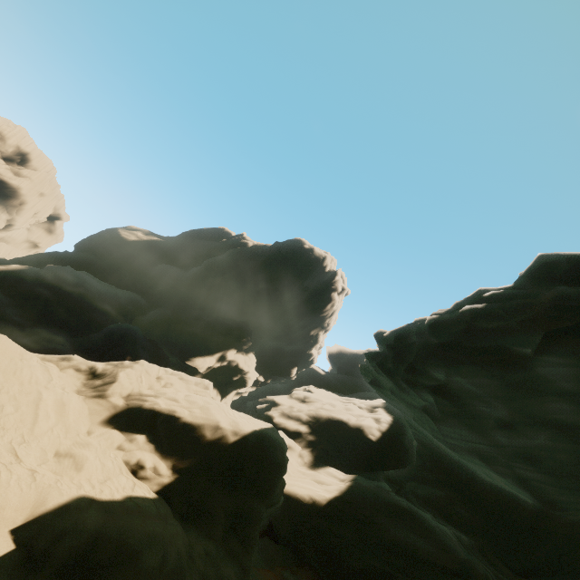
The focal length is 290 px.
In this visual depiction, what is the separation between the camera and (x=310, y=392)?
41.7 meters

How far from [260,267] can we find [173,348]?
14863 mm

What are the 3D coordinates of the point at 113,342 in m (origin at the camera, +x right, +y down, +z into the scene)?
(-15.39, 4.55, 25.31)

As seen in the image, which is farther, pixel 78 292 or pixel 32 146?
pixel 32 146

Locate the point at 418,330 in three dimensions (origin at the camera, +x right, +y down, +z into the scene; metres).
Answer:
(5.06, 1.59, 11.45)

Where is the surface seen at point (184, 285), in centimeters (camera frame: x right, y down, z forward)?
(-1422, -67, 3906)

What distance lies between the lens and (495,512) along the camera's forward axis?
1509cm

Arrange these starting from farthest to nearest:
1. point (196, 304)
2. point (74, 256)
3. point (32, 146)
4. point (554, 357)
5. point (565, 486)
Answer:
point (32, 146) > point (74, 256) > point (196, 304) > point (565, 486) > point (554, 357)

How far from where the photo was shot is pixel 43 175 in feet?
253

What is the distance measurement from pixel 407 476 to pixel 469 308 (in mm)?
15094

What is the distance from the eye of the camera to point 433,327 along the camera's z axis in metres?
9.83

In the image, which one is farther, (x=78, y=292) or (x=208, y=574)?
(x=78, y=292)

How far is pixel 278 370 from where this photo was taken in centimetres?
4738

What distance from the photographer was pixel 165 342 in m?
30.7

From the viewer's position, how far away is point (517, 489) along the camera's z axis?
1396 cm

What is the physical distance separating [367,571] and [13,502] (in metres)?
18.9

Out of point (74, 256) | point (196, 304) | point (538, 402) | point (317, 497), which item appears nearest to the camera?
point (538, 402)

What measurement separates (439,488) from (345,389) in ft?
135

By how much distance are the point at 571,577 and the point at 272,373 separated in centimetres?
3715

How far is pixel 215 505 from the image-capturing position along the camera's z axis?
8758 mm

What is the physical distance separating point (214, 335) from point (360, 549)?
912 inches

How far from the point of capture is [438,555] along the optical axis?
1670 cm
